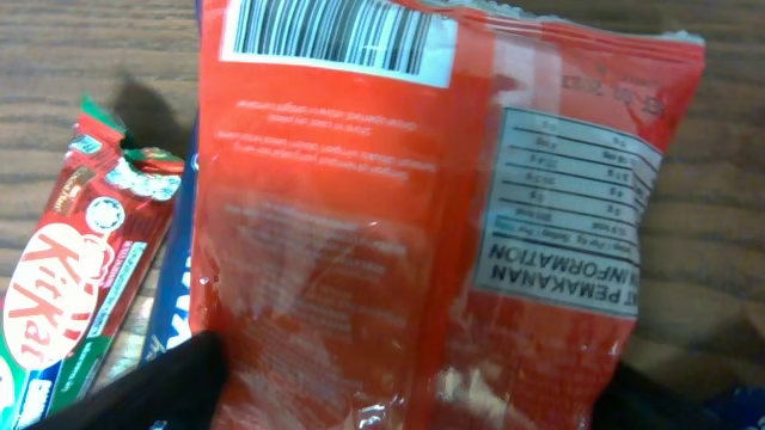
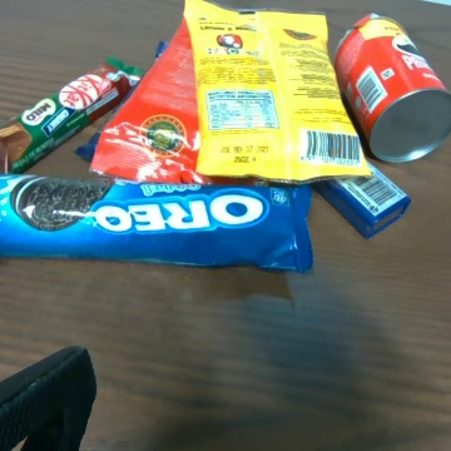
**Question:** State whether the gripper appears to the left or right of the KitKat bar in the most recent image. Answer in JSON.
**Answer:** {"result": "right"}

